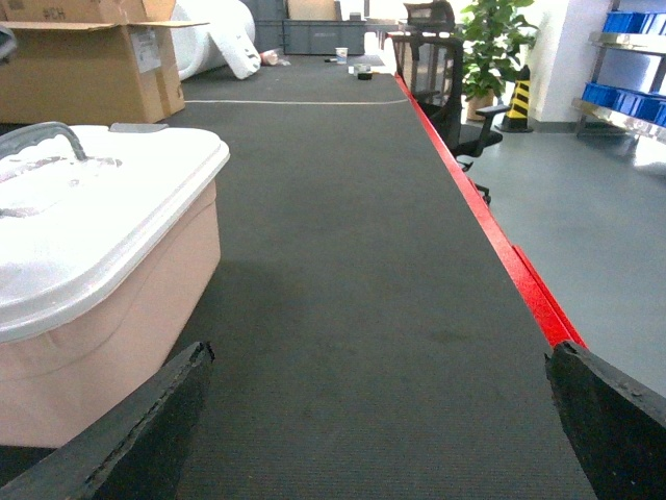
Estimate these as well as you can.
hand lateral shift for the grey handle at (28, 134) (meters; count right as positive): -0.26
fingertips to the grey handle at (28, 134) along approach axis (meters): 0.25
